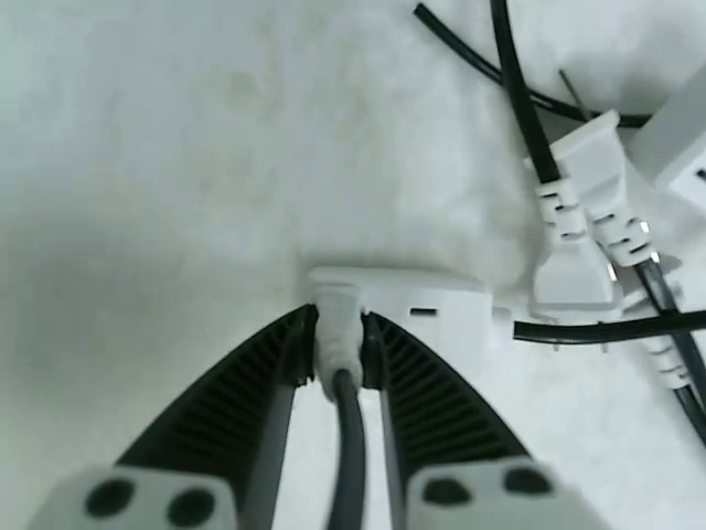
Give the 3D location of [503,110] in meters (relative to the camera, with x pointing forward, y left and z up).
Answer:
(0.123, -0.034, 0.038)

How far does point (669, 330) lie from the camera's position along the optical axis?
0.402 ft

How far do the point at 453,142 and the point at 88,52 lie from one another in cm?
8.8

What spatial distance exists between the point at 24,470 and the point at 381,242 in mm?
121

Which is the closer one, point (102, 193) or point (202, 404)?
point (202, 404)

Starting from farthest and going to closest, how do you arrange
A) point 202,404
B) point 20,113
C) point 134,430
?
point 134,430
point 20,113
point 202,404

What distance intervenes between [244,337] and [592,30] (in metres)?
0.116

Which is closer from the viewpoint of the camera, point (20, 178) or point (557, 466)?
point (20, 178)

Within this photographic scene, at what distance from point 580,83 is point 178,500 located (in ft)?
0.399

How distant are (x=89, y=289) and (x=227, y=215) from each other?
0.041 metres

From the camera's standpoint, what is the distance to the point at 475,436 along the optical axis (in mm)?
87

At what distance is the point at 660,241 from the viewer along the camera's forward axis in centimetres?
13.2

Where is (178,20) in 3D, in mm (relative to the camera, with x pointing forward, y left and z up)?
(114, 43, 56)

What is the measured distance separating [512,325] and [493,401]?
0.025 meters

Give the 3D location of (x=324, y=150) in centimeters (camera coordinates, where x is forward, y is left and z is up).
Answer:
(12.3, 1.0, 2.8)

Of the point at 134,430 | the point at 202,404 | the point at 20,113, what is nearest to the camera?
the point at 202,404

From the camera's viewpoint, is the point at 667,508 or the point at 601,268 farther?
the point at 667,508

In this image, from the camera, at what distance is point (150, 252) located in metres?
0.128

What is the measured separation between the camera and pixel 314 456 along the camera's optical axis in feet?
0.478

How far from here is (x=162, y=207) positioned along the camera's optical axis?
0.125 metres

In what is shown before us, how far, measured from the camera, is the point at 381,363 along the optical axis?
0.375ft

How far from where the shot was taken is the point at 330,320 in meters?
0.125

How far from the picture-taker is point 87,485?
72mm
